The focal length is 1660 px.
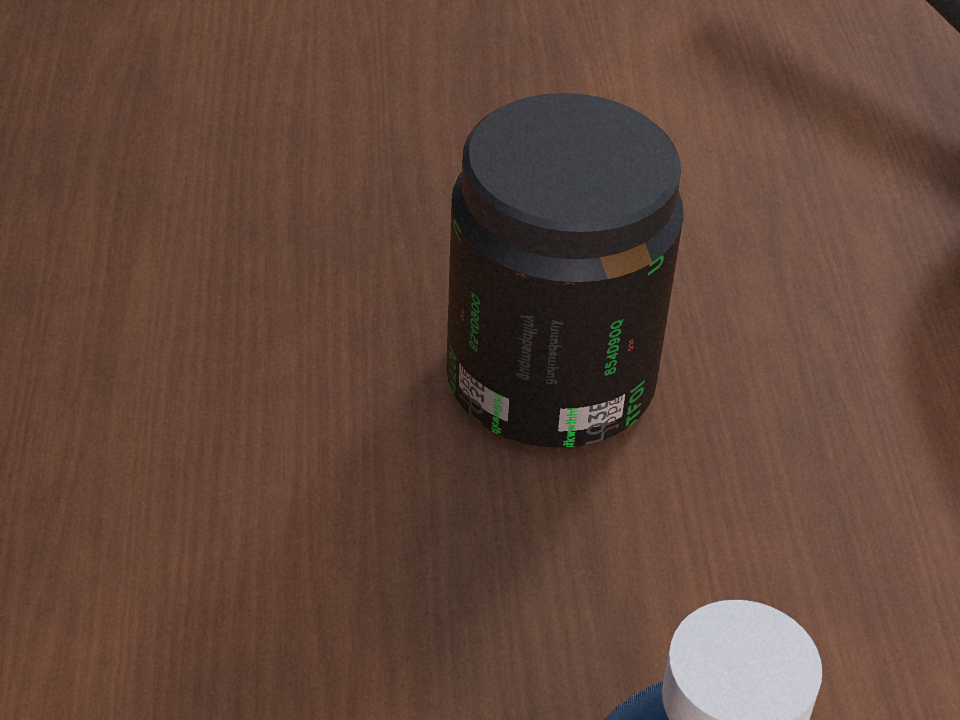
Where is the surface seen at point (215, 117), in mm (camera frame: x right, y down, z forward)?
(-112, -103, 707)

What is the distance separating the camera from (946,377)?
2.011 feet

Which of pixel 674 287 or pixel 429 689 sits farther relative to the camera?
pixel 674 287

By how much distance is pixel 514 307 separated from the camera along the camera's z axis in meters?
0.53

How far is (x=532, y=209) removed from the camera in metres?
0.51

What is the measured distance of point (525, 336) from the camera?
53.9 cm

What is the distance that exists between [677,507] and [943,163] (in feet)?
0.76

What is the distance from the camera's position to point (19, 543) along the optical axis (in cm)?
54.4

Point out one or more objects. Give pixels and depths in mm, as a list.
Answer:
- jar (561, 268): 518 mm

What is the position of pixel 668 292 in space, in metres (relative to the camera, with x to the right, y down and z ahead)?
(0.063, -0.022, 0.553)

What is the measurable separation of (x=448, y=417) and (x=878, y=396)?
0.16 metres

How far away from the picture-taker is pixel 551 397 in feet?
1.82

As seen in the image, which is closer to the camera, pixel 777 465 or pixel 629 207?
pixel 629 207

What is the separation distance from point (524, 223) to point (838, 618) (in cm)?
16.3

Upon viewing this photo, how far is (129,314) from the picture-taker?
621 mm

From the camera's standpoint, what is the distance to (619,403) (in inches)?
22.33

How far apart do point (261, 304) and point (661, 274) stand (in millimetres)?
168

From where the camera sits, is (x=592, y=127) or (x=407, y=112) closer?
(x=592, y=127)
